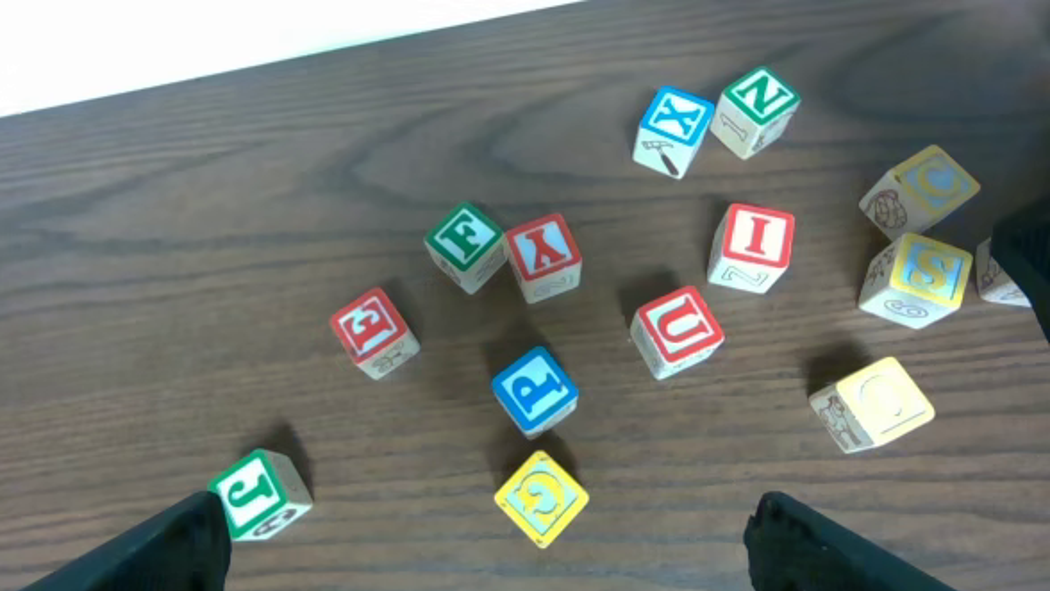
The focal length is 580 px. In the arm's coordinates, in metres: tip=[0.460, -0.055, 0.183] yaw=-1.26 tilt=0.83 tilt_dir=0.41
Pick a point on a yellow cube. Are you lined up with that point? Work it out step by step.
Yellow cube: at (540, 497)
Spot straight below the gripper: (518, 539)
Error right in the picture ≈ 0.011 m
Error up in the picture ≈ 0.017 m
Picture right, in the arm's axes = (cos(yaw), sin(yaw)) = (cos(-1.26), sin(-1.26)) = (0.306, -0.952)
Picture up, in the arm's axes = (-sin(yaw), cos(yaw)) = (0.952, 0.306)
Move = error right × picture right + error up × picture up = 0.011 × (0.306, -0.952) + 0.017 × (0.952, 0.306) = (0.020, -0.005) m
Target = tip + move = (0.460, -0.055) + (0.020, -0.005) = (0.480, -0.060) m
Distance to move = √(0.020² + (-0.005)²) = 0.021 m
Lined up (within 0.02 m)? 0.021 ≥ 0.02, so no
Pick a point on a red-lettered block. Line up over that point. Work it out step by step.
Red-lettered block: at (368, 327)
Spot straight below the gripper: (518, 539)
Error right in the picture ≈ -0.070 m
Error up in the picture ≈ 0.095 m
Picture right, in the arm's axes = (cos(yaw), sin(yaw)) = (cos(-1.26), sin(-1.26)) = (0.306, -0.952)
Picture up, in the arm's axes = (-sin(yaw), cos(yaw)) = (0.952, 0.306)
Move = error right × picture right + error up × picture up = -0.070 × (0.306, -0.952) + 0.095 × (0.952, 0.306) = (0.069, 0.096) m
Target = tip + move = (0.460, -0.055) + (0.069, 0.096) = (0.529, 0.041) m
Distance to move = √(0.069² + 0.096²) = 0.118 m
Lined up before moving (within 0.02 m)? 0.118 ≥ 0.02, so no
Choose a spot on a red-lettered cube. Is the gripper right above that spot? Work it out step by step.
Red-lettered cube: at (543, 249)
Spot straight below the gripper: (518, 539)
Error right in the picture ≈ 0.014 m
Error up in the picture ≈ 0.133 m
Picture right, in the arm's axes = (cos(yaw), sin(yaw)) = (cos(-1.26), sin(-1.26)) = (0.306, -0.952)
Picture up, in the arm's axes = (-sin(yaw), cos(yaw)) = (0.952, 0.306)
Move = error right × picture right + error up × picture up = 0.014 × (0.306, -0.952) + 0.133 × (0.952, 0.306) = (0.131, 0.027) m
Target = tip + move = (0.460, -0.055) + (0.131, 0.027) = (0.591, -0.028) m
Distance to move = √(0.131² + 0.027²) = 0.134 m
Lined up (within 0.02 m)? 0.134 ≥ 0.02, so no
